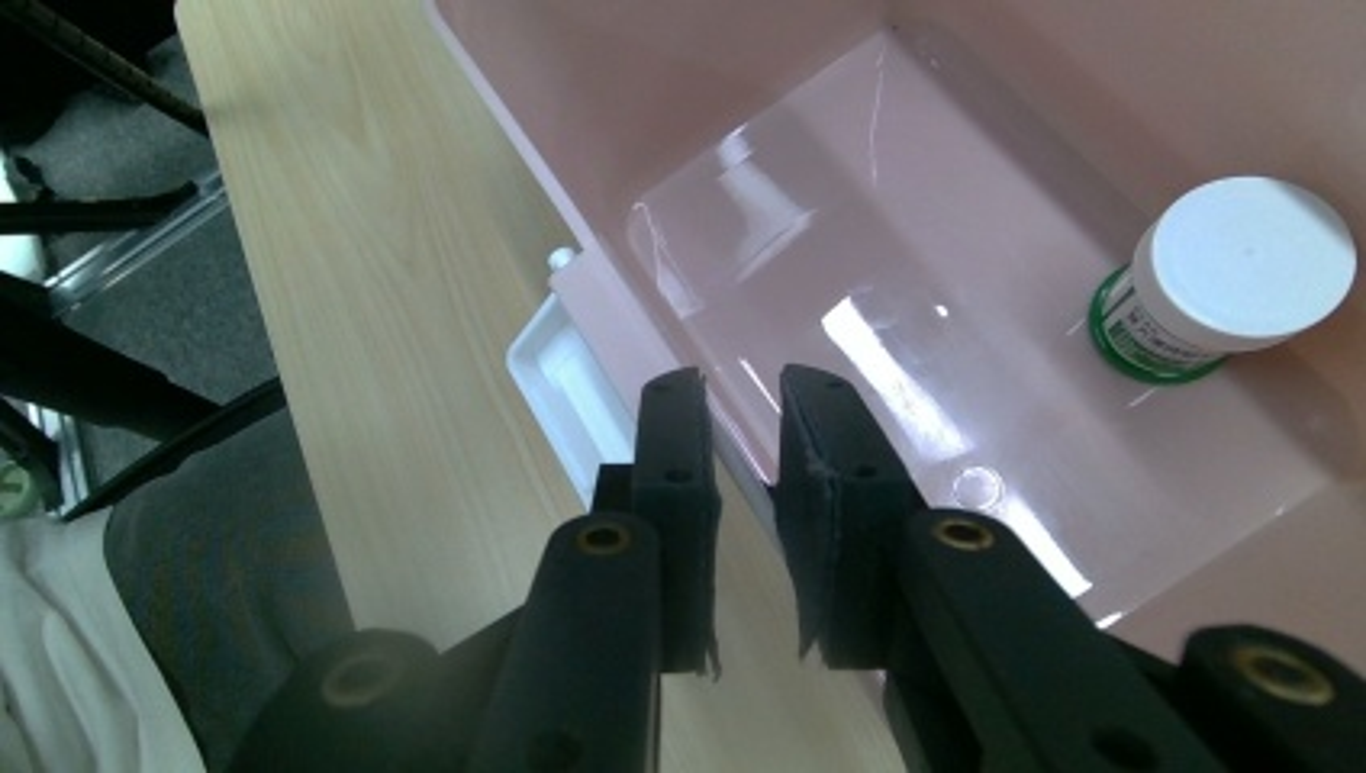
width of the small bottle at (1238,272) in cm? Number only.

3.9

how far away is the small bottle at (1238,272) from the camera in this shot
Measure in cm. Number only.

16.3

